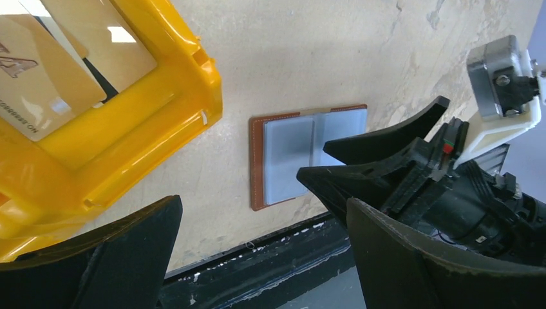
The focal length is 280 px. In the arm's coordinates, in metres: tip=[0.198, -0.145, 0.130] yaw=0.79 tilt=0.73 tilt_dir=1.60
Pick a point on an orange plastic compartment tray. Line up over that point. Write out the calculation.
Orange plastic compartment tray: at (67, 173)
Spot straight below the gripper: (193, 144)
Gap right in the image ≈ -0.092 m
Gap up in the image ≈ -0.002 m
Image right, in the arm's axes = (cos(yaw), sin(yaw)) = (cos(0.79), sin(0.79)) = (0.704, 0.710)
Image up, in the arm's axes = (-sin(yaw), cos(yaw)) = (-0.710, 0.704)
Move = gap right × image right + gap up × image up = -0.092 × (0.704, 0.710) + (-0.002) × (-0.710, 0.704) = (-0.063, -0.067) m
Goal = tip + move = (0.198, -0.145) + (-0.063, -0.067) = (0.135, -0.212) m
Distance to move = √((-0.063)² + (-0.067)²) = 0.092 m
Already lined up (within 0.02 m)? 0.092 ≥ 0.02, so no
